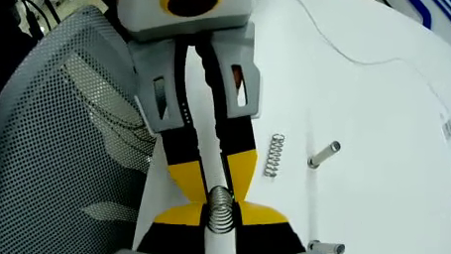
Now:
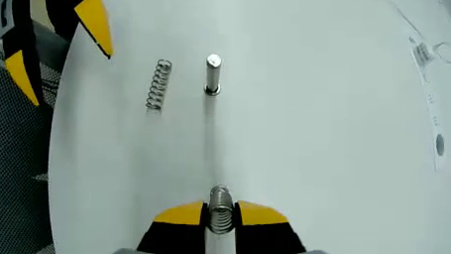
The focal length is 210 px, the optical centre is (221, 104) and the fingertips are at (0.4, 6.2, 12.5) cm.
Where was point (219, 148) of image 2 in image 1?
[318, 213]
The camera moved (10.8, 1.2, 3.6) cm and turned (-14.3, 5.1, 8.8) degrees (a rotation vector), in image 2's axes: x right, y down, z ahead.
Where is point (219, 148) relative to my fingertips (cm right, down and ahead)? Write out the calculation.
Same point in image 1: (318, 213)
Lens distortion: too large to triangulate
Estimated depth ~ 19.6 cm
Right of the camera = (x - centre x) * depth / focal length = (219 - 221) * 19.6 / 210 = -0.2 cm
Down from the camera = (y - centre y) * depth / focal length = (148 - 104) * 19.6 / 210 = 4.1 cm
Offset = (right, down, depth) - fingertips = (-0.2, 4.1, 19.6) - (0.4, 6.2, 12.5) = (-0.6, -2.1, 7.1) cm
Between the fingers? no
